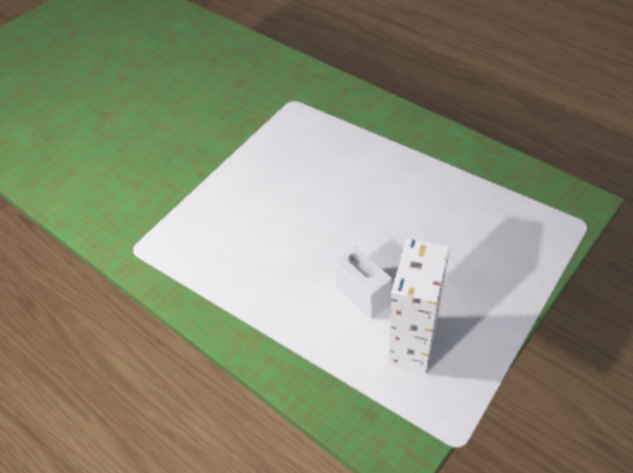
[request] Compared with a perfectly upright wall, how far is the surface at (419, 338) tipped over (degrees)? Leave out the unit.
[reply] 0
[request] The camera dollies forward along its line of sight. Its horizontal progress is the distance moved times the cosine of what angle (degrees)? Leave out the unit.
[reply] 51
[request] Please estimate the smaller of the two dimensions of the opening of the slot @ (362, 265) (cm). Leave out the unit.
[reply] 2
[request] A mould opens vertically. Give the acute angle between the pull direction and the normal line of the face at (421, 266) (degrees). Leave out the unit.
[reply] 0
